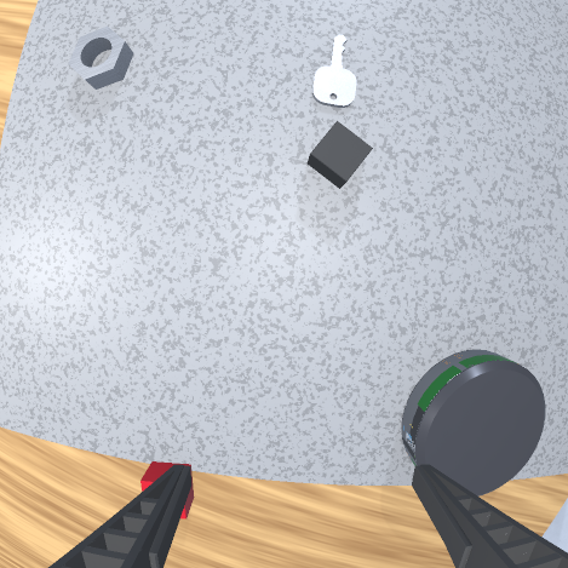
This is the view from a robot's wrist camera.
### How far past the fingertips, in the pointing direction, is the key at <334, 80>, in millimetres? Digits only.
118

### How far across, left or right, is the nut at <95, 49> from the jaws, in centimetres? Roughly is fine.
12 to the left

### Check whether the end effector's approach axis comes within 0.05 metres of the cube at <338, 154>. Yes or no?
No.

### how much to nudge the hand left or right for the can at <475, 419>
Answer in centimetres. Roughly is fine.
10 to the right

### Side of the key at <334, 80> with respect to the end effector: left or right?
right

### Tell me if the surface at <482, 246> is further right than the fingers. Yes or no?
Yes.

